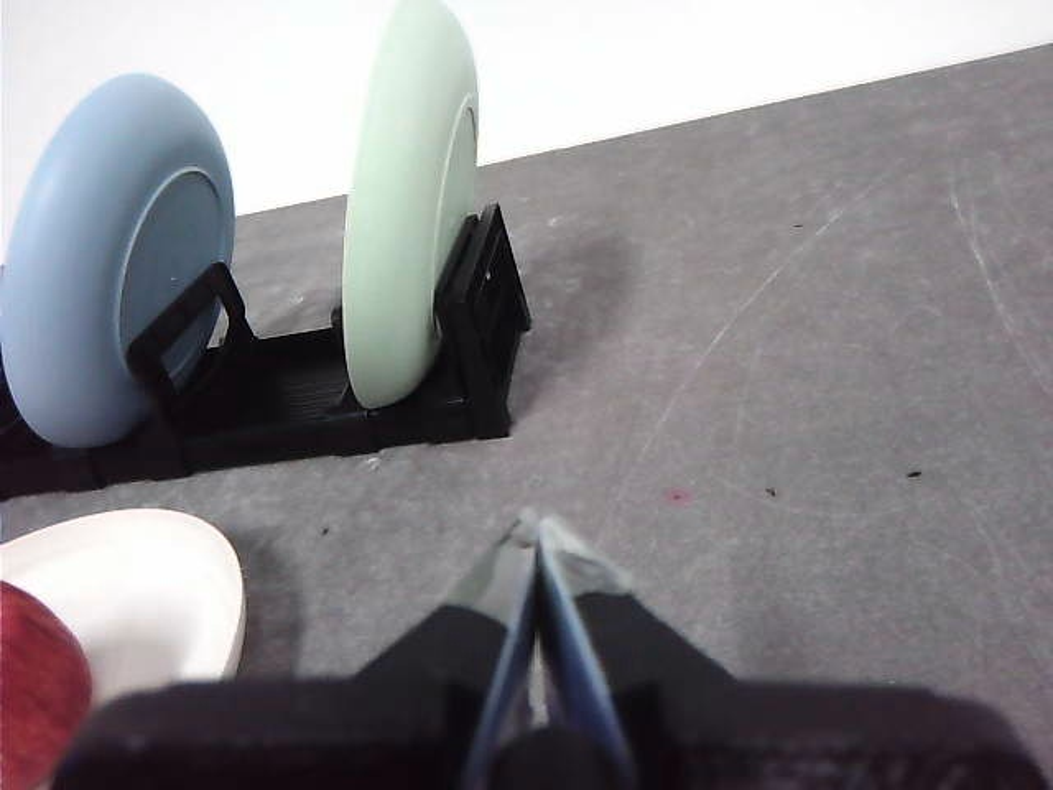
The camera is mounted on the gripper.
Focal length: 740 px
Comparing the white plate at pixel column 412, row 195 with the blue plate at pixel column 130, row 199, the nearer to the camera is the white plate.
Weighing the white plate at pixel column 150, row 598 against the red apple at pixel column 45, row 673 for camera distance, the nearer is the red apple.
